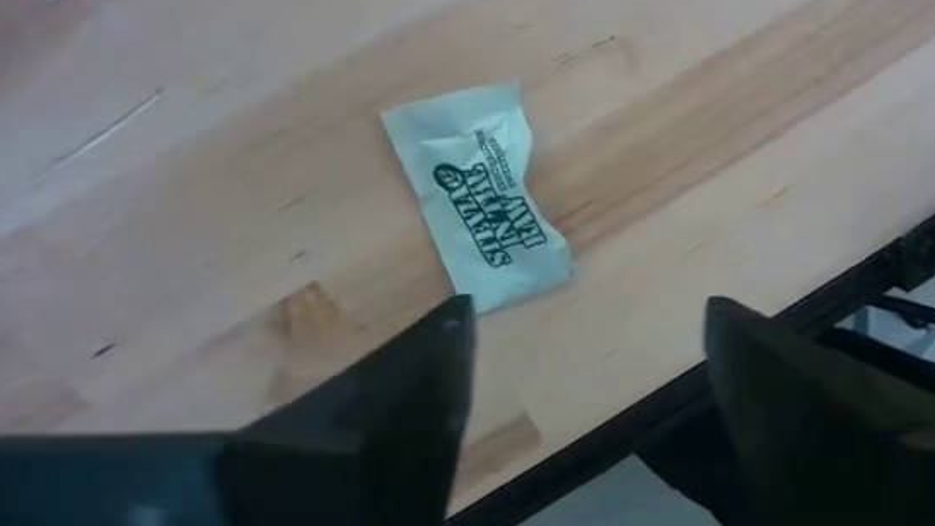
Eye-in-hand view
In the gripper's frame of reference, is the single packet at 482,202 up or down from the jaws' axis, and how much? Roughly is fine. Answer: up: 1 cm
